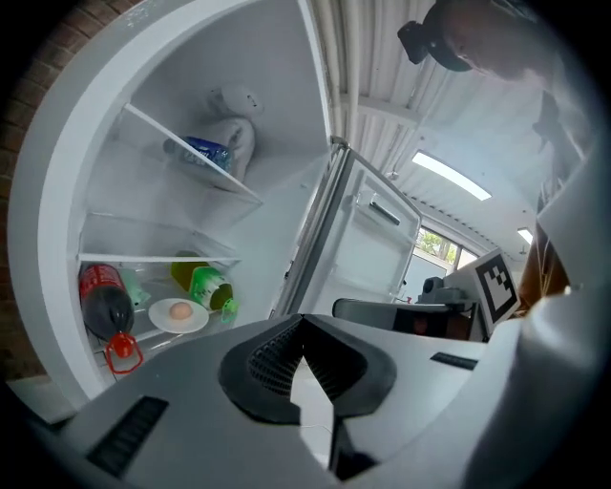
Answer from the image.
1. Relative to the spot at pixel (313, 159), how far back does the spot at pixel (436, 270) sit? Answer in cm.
200 centimetres
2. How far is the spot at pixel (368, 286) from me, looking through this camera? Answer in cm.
48 centimetres
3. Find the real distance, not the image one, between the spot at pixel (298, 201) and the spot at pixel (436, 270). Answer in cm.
355 centimetres
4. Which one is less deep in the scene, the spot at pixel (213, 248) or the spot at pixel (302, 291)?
The spot at pixel (302, 291)
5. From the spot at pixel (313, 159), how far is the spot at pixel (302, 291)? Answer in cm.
41 centimetres
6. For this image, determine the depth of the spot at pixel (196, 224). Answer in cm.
50 centimetres
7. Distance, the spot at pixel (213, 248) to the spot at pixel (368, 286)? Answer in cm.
58 centimetres
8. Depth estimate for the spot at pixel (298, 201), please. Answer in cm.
43 centimetres
